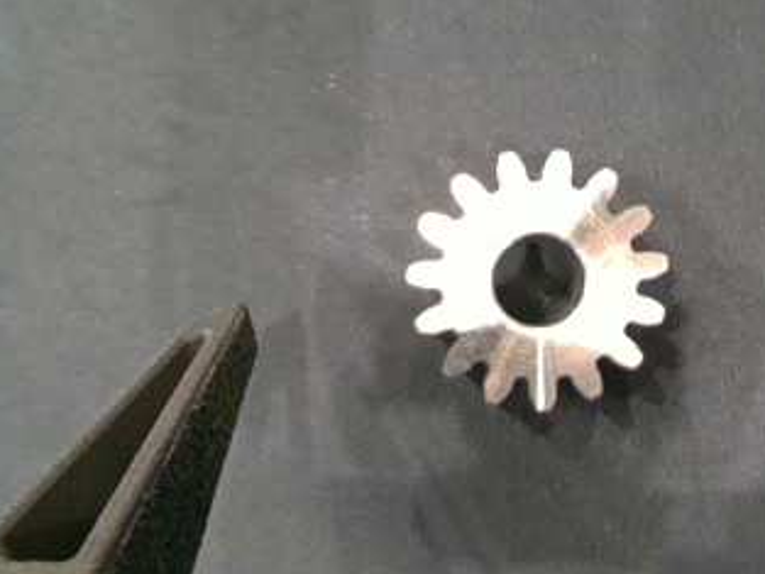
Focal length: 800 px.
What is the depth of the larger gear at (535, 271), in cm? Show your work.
Actual size ≈ 3.8 cm
Endpoints: (503, 152), (564, 374)
Size in pixels = √((564 - 503)² + (374 - 152)²) = 230 px
Depth = focal length · actual size / size in pixels = 800 · 3.8 / 230 = 13.2 cm
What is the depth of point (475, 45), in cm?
15.3
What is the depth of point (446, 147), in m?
0.154
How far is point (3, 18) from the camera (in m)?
0.151
